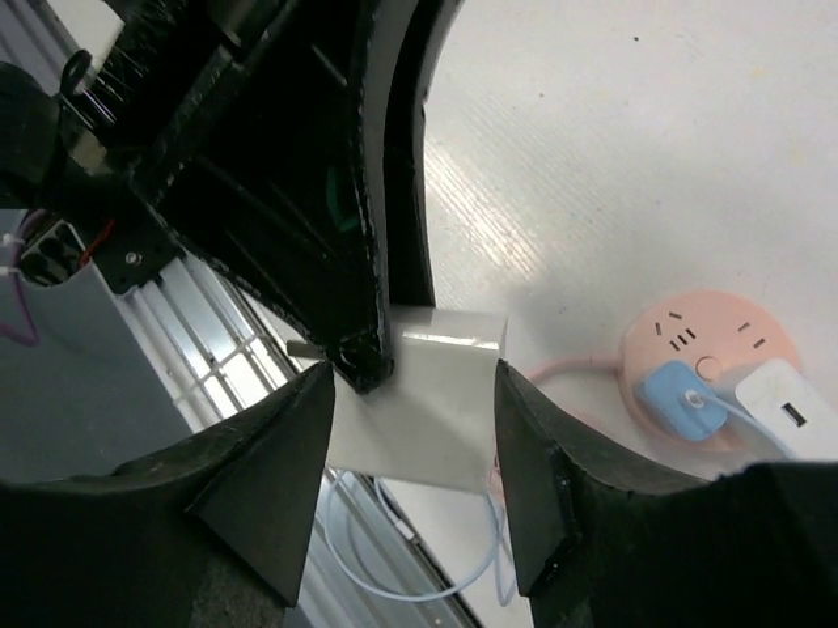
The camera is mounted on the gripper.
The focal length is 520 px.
Determine how far the end effector tips are from the white adapter block at [423, 431].
A. 0.5 centimeters
B. 2.2 centimeters
C. 4.8 centimeters
D. 1.0 centimeters
B
